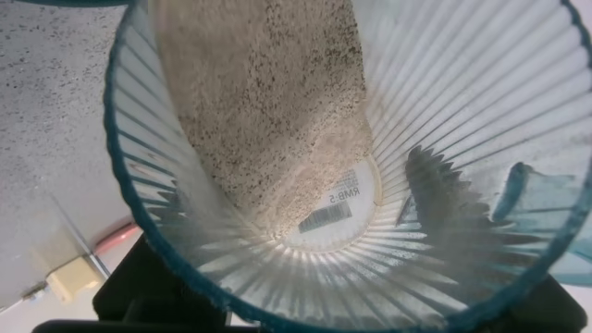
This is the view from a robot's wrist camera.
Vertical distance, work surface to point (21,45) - 0.0 inches.
